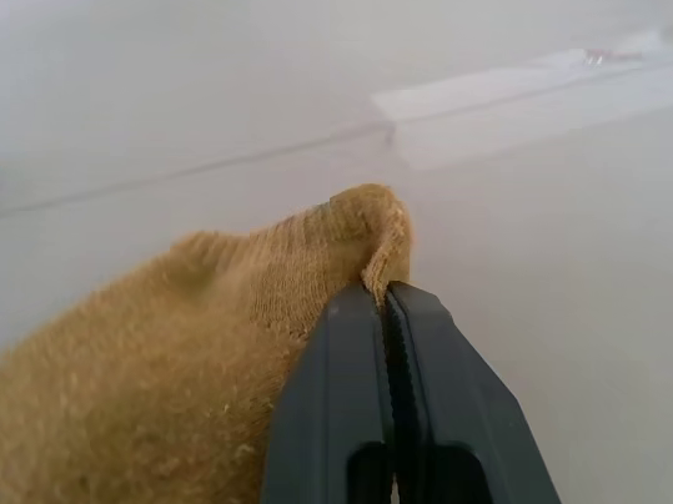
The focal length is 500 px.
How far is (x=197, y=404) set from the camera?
0.273ft

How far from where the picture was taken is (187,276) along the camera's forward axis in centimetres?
12.0

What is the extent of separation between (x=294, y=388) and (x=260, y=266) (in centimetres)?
5.4

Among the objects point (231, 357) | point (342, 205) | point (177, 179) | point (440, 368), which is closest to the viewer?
point (440, 368)

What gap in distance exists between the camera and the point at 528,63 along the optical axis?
234 mm

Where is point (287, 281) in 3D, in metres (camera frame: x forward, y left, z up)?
(0.109, 0.011, -0.007)

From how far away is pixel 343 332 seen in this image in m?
0.07

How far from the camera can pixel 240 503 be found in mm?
70

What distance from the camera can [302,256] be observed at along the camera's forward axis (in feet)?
0.37

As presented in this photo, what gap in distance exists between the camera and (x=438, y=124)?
201mm

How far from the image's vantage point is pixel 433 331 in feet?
0.24

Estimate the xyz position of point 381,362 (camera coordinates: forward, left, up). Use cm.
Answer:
(6.9, -0.6, -1.6)

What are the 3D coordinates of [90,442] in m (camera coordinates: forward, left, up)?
(0.075, 0.039, -0.030)

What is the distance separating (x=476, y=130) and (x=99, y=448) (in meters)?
0.17

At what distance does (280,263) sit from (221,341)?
0.02 meters

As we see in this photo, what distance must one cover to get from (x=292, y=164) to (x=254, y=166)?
0.01 metres

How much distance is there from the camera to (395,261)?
98mm

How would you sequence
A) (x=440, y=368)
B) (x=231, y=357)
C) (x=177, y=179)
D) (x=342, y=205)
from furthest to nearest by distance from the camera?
(x=177, y=179) > (x=342, y=205) > (x=231, y=357) > (x=440, y=368)

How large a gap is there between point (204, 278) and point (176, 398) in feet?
0.14

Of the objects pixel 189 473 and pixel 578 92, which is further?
pixel 578 92

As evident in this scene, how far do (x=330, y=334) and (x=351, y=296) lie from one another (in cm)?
1.2

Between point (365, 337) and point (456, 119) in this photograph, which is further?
point (456, 119)

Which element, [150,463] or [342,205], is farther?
[342,205]
